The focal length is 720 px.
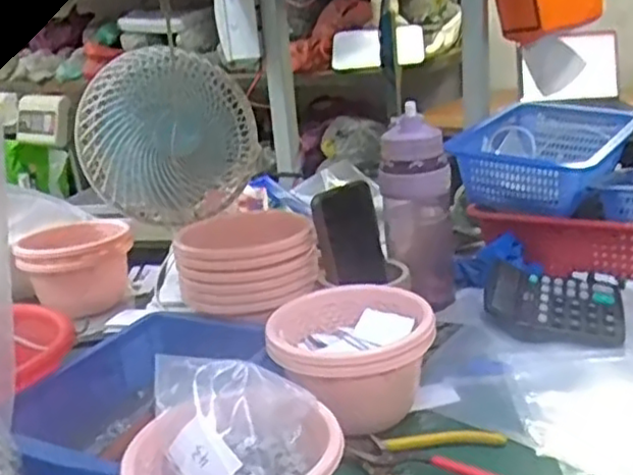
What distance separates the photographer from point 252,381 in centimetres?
54.0

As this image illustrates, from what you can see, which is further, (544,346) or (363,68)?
(363,68)

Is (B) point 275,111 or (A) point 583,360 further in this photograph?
(B) point 275,111

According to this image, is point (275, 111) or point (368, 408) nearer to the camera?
point (368, 408)

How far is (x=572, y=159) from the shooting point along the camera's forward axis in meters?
1.10

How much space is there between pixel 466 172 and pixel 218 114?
0.33 meters

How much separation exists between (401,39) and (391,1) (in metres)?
0.13

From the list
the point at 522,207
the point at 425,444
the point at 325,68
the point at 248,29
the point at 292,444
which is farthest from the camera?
the point at 325,68

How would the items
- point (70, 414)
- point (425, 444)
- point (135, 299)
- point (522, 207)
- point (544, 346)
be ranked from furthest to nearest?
point (135, 299)
point (522, 207)
point (544, 346)
point (70, 414)
point (425, 444)

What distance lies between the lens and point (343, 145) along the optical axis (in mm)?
2556

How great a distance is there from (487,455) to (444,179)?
31.8cm

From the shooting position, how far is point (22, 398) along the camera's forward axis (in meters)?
0.66

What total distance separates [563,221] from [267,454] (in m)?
0.53

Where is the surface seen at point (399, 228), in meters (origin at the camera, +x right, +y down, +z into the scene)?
(0.096, -0.010, 0.833)

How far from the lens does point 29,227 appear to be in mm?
996

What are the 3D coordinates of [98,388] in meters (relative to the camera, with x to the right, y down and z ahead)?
(-0.212, 0.147, 0.703)

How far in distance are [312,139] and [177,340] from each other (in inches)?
79.84

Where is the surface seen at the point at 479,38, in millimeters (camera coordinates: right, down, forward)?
(224, -274, 983)

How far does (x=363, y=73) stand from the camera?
2.38 m

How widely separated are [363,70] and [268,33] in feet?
4.19

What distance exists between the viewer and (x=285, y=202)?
3.594 ft

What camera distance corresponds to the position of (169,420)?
0.53 meters

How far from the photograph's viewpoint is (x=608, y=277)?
2.897 ft
